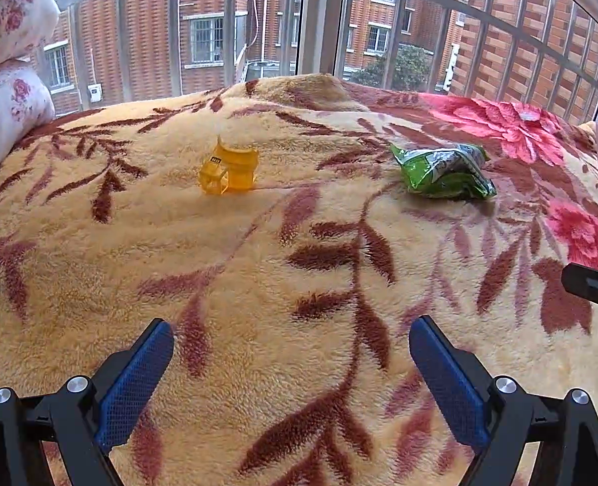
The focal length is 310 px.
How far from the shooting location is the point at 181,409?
12.7 cm

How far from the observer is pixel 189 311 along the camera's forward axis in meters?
0.161

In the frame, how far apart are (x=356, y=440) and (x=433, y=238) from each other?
166 millimetres

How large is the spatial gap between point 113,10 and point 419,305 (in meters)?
0.681

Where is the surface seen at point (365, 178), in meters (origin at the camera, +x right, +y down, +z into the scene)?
(0.062, -0.060, 0.280)

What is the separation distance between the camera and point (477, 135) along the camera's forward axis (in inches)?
16.18

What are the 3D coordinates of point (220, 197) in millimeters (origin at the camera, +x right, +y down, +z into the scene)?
(-62, -36, 235)

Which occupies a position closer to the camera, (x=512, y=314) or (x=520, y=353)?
(x=520, y=353)

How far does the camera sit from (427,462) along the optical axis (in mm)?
119

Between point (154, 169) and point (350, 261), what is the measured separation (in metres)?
0.196

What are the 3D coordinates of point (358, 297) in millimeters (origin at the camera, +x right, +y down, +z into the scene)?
(36, 33, 185)

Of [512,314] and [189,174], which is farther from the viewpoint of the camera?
[189,174]

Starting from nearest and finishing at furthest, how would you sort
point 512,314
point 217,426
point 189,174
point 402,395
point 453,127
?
point 217,426 → point 402,395 → point 512,314 → point 189,174 → point 453,127

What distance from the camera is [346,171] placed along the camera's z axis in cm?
28.5

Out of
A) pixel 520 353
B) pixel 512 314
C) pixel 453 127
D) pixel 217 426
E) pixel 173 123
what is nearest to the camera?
pixel 217 426

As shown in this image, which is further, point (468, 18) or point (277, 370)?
point (468, 18)

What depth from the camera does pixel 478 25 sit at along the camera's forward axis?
47.4cm

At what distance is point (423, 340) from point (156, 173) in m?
0.254

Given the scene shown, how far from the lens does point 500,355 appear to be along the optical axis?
0.167 metres

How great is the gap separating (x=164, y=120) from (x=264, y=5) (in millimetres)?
318

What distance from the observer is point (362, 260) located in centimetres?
20.5

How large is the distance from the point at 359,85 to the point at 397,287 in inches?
15.05

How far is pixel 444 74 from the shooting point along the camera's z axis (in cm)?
56.2
